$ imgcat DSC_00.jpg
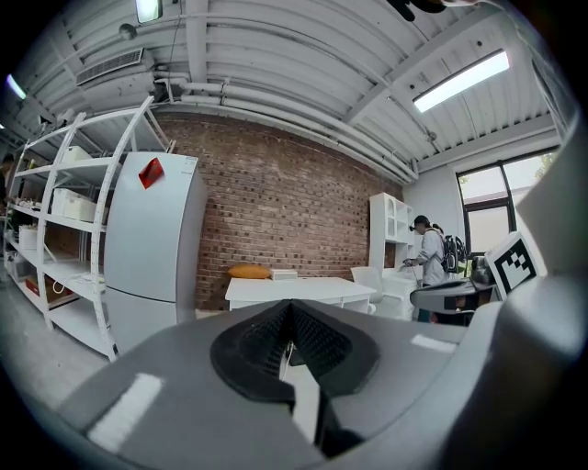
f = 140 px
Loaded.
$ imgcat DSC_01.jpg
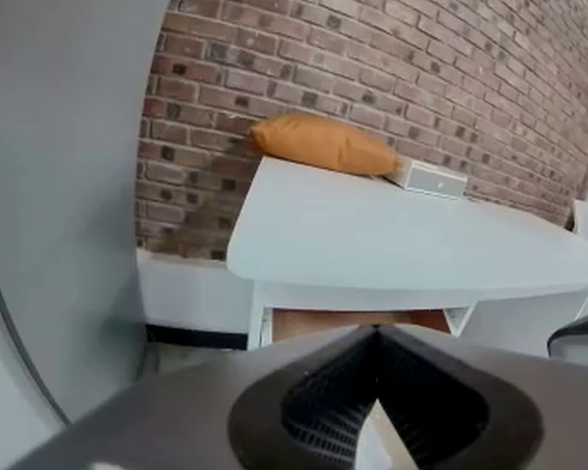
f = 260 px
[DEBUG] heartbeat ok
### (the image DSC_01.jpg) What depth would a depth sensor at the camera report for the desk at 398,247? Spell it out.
Two hundred ninety-two millimetres.

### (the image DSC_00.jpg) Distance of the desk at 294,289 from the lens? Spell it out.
One thousand thirty-four millimetres.

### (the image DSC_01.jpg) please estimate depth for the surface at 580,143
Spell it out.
Eight hundred ten millimetres.

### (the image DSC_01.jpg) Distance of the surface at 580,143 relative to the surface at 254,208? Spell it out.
One thousand seven hundred sixty-two millimetres.

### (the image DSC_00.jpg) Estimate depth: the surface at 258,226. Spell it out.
One thousand three hundred ninety-six millimetres.

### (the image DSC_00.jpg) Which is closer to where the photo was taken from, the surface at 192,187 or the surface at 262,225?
The surface at 192,187.

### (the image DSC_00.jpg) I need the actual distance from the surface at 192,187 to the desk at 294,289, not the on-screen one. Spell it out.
One thousand millimetres.

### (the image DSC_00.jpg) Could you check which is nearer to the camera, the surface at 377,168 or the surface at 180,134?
The surface at 180,134.

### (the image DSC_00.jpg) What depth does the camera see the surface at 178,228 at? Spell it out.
Six hundred twenty-six millimetres.

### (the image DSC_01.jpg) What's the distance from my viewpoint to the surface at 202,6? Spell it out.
Five hundred fifty-five millimetres.

